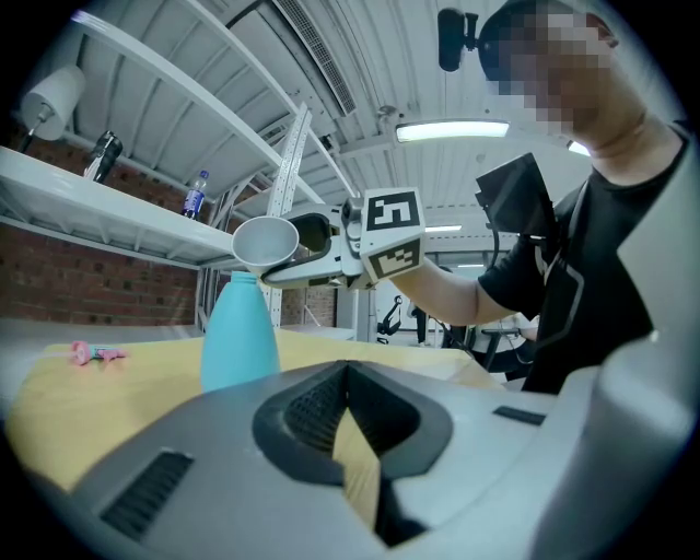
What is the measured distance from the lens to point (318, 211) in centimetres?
22.4

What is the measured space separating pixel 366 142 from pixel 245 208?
1687 mm

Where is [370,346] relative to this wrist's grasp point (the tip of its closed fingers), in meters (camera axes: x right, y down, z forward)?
(0.043, 0.118, 0.296)

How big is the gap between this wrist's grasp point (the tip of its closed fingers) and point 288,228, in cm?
17.3

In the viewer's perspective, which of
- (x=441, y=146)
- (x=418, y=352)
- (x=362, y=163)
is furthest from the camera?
(x=362, y=163)

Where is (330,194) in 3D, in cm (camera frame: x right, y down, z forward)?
(-17.9, -79.6, 142.7)

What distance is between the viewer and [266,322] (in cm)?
14.7

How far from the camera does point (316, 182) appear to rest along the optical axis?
4.127 feet

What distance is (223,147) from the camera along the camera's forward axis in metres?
0.460

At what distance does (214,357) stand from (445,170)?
120.42 inches

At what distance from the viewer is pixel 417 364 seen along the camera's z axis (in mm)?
274

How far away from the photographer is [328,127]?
127.9cm

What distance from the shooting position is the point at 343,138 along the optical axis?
1.702m

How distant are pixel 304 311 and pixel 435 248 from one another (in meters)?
4.540

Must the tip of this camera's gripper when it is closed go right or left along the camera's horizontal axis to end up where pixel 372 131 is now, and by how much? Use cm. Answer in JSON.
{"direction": "right", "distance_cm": 26.2}

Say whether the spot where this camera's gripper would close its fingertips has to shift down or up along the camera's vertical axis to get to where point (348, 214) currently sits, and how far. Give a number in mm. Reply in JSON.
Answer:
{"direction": "up", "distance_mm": 132}

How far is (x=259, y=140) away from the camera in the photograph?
468 millimetres

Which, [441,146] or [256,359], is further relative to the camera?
[441,146]

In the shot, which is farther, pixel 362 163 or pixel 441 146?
pixel 362 163

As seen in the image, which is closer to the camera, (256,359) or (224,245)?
(256,359)

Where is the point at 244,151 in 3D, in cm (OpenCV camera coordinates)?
(-43.2, -52.5, 50.5)

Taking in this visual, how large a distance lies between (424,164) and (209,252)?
107.47 inches

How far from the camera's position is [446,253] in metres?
4.769

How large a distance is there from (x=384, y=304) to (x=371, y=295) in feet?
7.791

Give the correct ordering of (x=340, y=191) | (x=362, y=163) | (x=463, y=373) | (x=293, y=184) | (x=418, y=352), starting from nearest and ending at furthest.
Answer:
(x=463, y=373), (x=418, y=352), (x=293, y=184), (x=340, y=191), (x=362, y=163)

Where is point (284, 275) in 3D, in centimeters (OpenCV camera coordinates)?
(-7.6, -0.5, 18.5)

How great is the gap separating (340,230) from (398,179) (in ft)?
9.318
